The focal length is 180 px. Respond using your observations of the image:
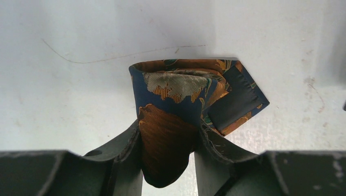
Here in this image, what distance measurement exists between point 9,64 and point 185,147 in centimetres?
21.3

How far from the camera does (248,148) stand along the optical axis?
199mm

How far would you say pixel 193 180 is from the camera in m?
0.215

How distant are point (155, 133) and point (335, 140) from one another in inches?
8.18

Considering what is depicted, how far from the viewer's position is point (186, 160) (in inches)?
4.57

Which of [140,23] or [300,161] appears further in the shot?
[140,23]

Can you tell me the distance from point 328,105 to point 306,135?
0.038 meters

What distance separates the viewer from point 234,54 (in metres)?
0.173

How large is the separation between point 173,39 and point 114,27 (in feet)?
0.193

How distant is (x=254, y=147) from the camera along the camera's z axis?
0.651ft

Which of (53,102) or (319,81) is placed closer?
(319,81)

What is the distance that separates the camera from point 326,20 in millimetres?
160

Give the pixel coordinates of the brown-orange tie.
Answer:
(171, 98)

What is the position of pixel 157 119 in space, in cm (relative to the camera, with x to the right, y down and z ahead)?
(-1.0, 1.2, 10.5)

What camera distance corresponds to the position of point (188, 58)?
176mm

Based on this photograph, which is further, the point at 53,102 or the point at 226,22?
the point at 53,102

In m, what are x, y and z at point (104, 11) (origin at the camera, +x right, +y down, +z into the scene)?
(-0.067, -0.085, 0.169)

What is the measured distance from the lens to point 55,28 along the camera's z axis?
17.6 cm
